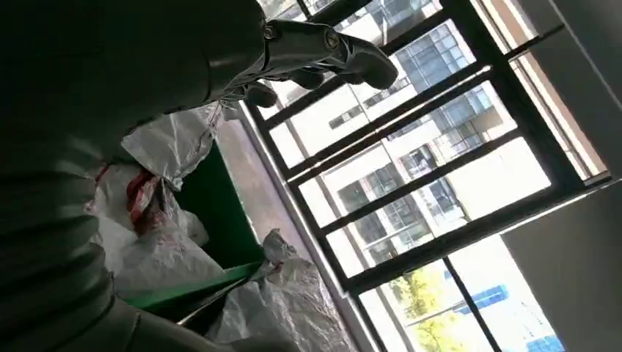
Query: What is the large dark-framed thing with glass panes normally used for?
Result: It is a window, used to let in daylight and give a view outside.
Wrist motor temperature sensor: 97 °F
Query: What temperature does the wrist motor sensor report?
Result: The wrist motor sensor reports 97 °F.
Query: In this picture, how far from the camera is the spot at pixel [213, 208]? Roughly is fine. Tell me briefly.
Result: Estimated at 57 centimeters.
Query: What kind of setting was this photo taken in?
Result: It was taken indoors, in a room that looks out on other buildings.
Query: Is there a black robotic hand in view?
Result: Yes, a black robotic hand can be seen near the top of the photo.
Query: distance camera the point at [136, 291]
Roughly is fine. Tell me briefly.
Result: Estimated at 26 centimeters.
